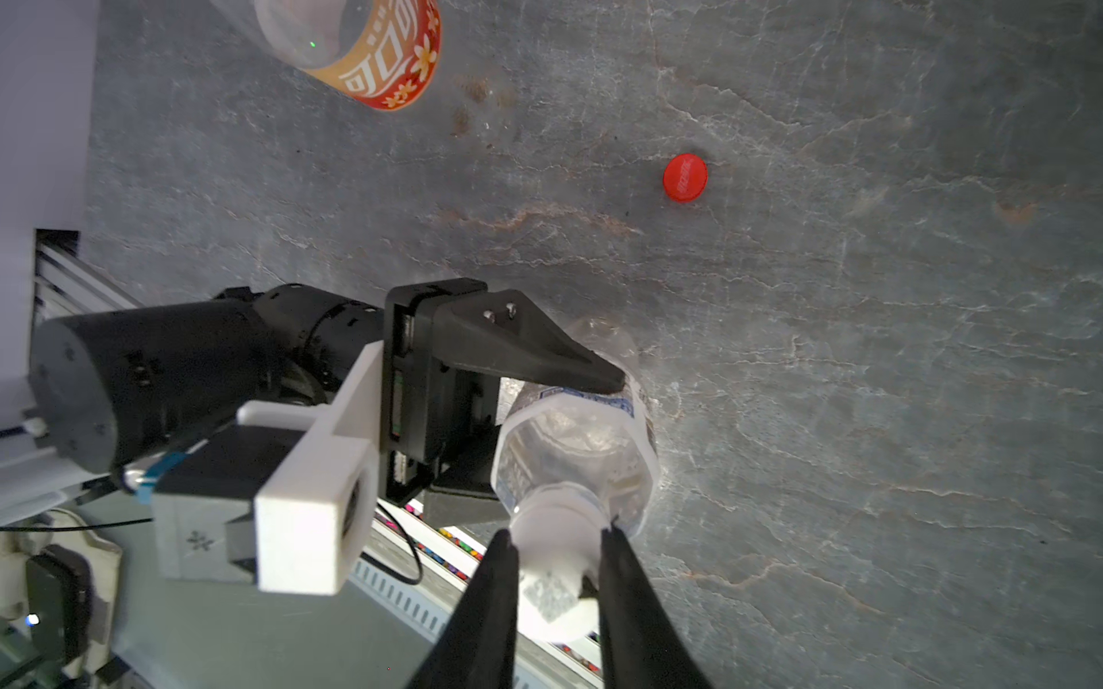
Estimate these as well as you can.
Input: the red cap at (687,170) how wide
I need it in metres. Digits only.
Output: 0.029
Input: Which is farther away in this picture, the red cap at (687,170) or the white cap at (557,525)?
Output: red cap
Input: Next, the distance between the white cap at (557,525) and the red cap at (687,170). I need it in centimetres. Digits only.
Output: 23.8
